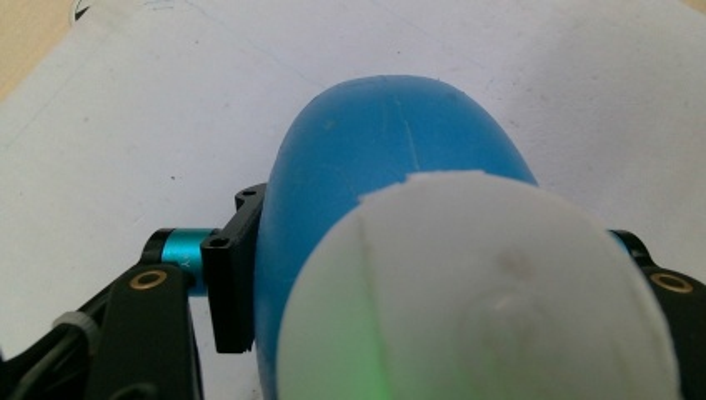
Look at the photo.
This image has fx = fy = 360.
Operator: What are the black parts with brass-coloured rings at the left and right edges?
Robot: Parts of a robot gripper
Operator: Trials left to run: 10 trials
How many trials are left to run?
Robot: 10 trials
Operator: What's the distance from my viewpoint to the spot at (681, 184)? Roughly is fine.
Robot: approximately 23 cm
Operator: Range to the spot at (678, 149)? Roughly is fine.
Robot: approximately 23 cm
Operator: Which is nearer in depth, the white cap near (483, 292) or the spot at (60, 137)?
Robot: the white cap near (483, 292)
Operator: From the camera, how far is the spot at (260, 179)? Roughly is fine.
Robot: approximately 23 cm
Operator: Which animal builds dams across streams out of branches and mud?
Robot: Beavers build dams across streams out of branches and mud.
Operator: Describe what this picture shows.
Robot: A black robot gripper is around a smooth blue object with a round white top, which looks like a bottle, over a white surface.
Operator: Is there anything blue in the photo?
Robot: Yes, there is a large, smooth blue object in the middle.
